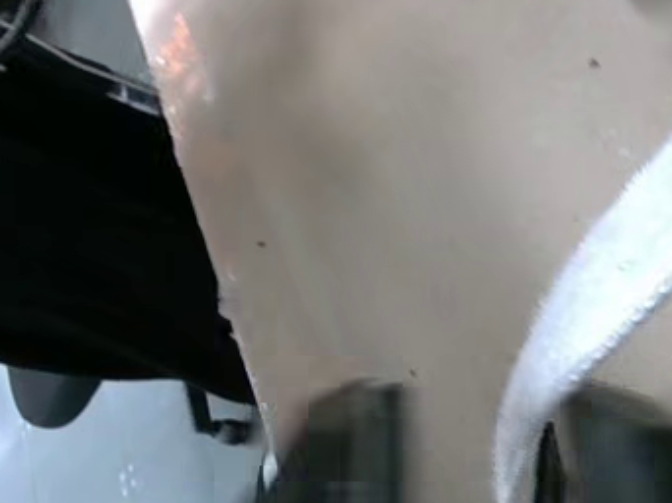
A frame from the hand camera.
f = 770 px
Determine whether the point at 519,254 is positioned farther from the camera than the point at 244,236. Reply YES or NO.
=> NO
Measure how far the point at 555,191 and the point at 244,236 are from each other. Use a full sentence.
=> The real-world distance between the point at 555,191 and the point at 244,236 is approximately 0.101 m.
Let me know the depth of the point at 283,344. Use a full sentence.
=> The depth at the point at 283,344 is 0.207 m.
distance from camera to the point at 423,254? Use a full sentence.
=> The depth of the point at 423,254 is 0.184 m.
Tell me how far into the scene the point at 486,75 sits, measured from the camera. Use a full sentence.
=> The camera's distance to the point at 486,75 comes out to 0.184 m.
